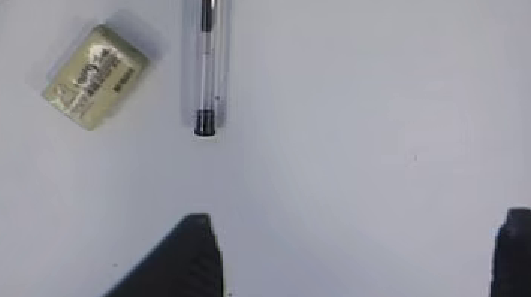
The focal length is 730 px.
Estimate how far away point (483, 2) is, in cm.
26.7
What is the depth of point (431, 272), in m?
0.293
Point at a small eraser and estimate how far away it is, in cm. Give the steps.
Location: (103, 70)
Edge pixels: (68, 116), (126, 41)
Size in the image = √((126 − 68)² + (116 − 41)²) = 95 px
Real size ≈ 3.4 cm
Distance = focal length × real size ÷ size in the image = 730 × 3.4 ÷ 95 = 26.1 cm
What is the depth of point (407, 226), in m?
0.288
